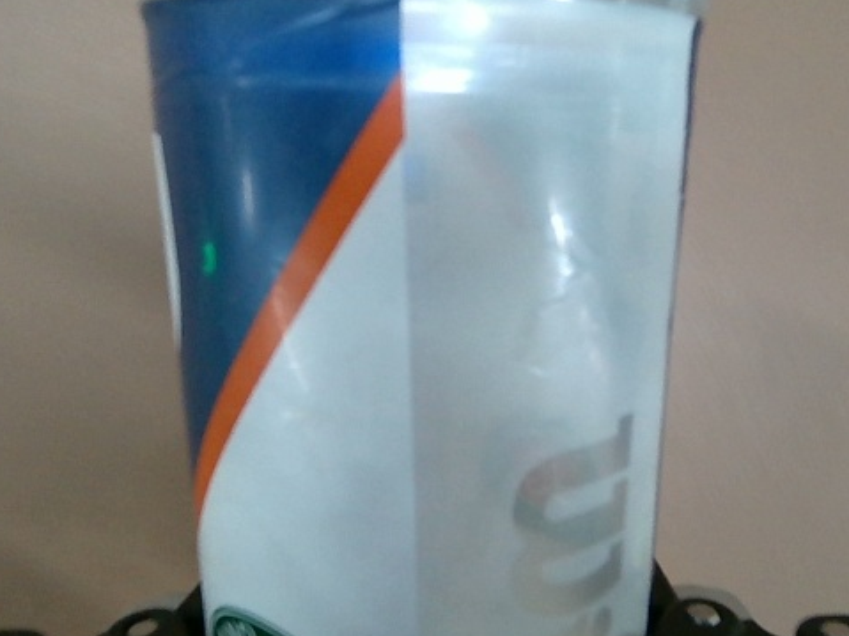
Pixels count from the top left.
how far to the can at [426, 309] from the fingertips
A rough figure will do. -> 4 in
